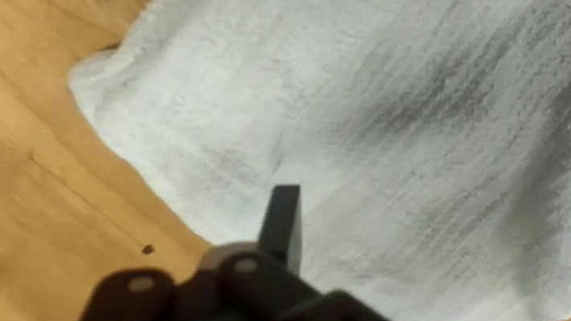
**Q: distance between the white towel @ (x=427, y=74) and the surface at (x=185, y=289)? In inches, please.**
4.5

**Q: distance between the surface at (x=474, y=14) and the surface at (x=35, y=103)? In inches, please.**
6.6

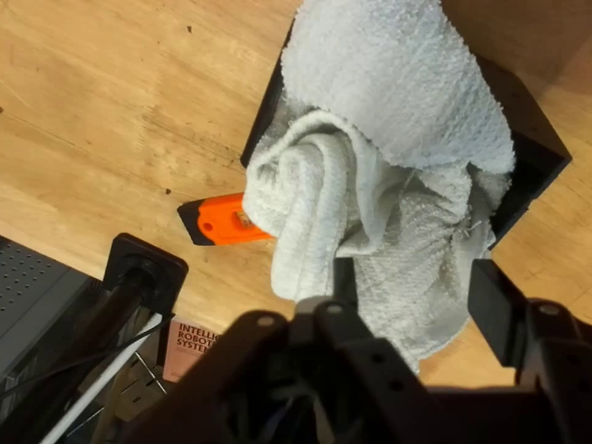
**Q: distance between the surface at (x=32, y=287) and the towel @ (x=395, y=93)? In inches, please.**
45.7

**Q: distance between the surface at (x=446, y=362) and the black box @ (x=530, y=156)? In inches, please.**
12.7

